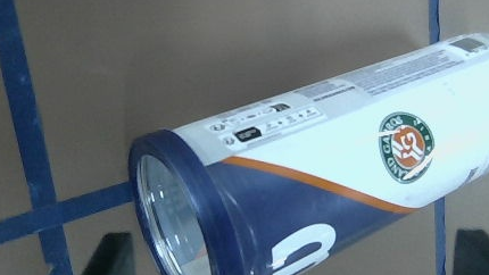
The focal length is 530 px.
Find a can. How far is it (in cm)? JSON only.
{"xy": [251, 192], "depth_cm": 18.4}
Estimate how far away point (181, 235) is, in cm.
21.2
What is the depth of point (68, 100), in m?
0.217
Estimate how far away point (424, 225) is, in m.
0.354
